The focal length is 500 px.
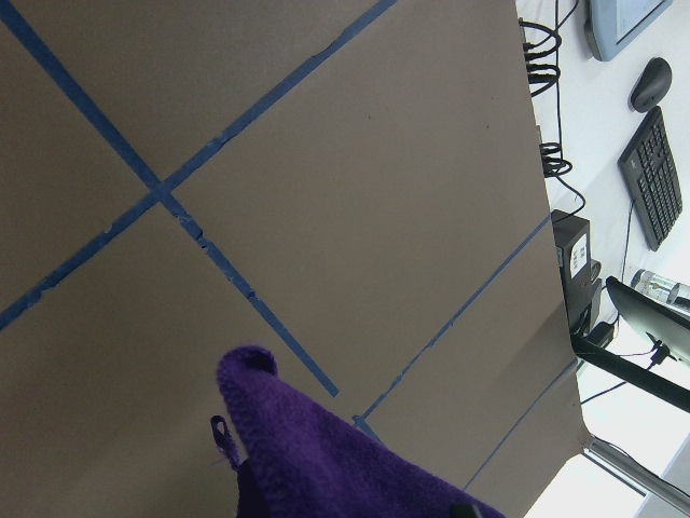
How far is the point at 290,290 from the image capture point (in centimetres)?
47.8

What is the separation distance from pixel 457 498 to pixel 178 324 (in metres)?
0.295

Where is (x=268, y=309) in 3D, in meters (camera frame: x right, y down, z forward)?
(-0.072, 0.044, 0.470)

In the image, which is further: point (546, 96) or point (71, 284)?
point (546, 96)

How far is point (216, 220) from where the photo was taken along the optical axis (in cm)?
40.1

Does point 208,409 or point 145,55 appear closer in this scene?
point 145,55

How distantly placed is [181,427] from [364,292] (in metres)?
0.225

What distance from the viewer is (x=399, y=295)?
1.912 ft

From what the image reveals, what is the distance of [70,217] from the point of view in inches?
13.14

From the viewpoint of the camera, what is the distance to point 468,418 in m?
0.818

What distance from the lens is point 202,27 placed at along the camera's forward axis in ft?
1.115

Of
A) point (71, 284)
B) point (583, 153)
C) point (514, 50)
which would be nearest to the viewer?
point (71, 284)

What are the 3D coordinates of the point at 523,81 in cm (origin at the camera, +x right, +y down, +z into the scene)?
(20.4, -20.7, 57.4)

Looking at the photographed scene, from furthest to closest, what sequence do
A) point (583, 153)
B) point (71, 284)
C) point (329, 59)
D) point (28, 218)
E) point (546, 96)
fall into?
point (583, 153)
point (546, 96)
point (329, 59)
point (71, 284)
point (28, 218)

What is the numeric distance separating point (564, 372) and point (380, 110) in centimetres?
77.1

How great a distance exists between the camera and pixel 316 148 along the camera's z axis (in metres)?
0.435

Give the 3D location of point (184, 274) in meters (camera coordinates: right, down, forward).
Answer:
(-0.129, 0.010, 0.402)

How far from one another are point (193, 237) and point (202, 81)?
11.7 centimetres

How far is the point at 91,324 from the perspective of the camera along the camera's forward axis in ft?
1.214

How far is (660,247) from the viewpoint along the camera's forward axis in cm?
138.1

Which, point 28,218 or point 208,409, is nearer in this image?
point 28,218

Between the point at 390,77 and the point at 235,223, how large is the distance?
0.194m

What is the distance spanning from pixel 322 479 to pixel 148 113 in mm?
274
